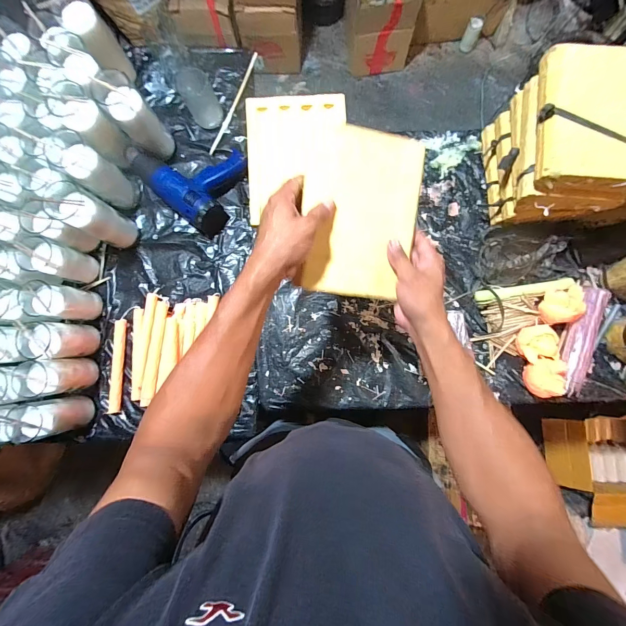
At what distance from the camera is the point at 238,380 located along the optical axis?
1.187 ft

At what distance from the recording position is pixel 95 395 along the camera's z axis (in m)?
0.649

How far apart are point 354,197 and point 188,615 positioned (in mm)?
410

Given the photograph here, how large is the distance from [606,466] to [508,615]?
1452mm

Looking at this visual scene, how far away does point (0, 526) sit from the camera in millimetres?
1215

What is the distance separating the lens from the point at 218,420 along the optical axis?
352 mm

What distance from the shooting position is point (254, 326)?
0.363 meters

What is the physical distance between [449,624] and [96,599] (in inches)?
8.08

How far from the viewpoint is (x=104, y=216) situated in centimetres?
59.4

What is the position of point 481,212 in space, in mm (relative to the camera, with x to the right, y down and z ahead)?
(364, -217, 670)

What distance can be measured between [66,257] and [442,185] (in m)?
0.780

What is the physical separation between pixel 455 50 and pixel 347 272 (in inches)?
65.70

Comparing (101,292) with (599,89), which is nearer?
(599,89)

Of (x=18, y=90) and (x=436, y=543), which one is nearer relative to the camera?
(x=436, y=543)

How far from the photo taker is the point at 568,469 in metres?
1.146

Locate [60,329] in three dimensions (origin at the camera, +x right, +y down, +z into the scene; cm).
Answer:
(-46.3, 3.1, 57.1)

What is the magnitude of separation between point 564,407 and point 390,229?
47.71 inches

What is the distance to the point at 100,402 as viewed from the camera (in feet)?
2.109

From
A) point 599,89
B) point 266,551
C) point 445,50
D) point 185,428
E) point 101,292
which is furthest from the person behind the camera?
point 445,50

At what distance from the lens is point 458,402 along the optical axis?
0.375 metres

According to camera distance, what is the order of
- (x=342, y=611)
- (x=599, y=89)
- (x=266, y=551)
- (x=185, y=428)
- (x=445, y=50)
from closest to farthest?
1. (x=342, y=611)
2. (x=266, y=551)
3. (x=185, y=428)
4. (x=599, y=89)
5. (x=445, y=50)

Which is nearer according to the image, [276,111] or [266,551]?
[266,551]

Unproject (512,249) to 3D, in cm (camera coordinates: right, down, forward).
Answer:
(40.7, -12.9, 63.4)
